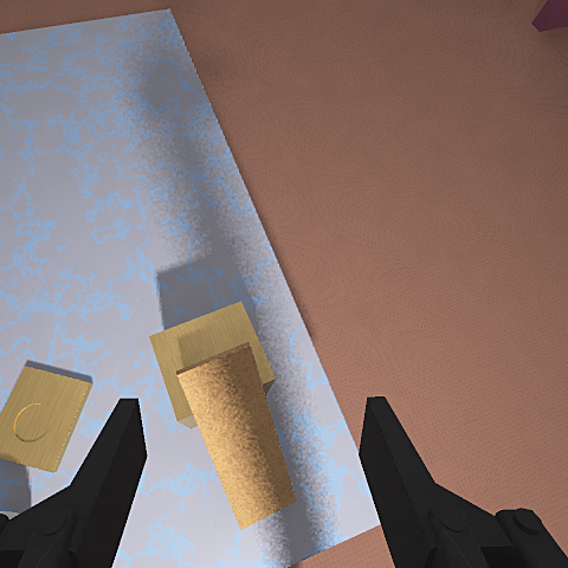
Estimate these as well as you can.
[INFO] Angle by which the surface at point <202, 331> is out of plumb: 90°
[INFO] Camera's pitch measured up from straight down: 25°
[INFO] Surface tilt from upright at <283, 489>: 44°
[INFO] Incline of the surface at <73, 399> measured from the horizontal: 1°
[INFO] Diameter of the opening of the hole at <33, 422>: 5 centimetres
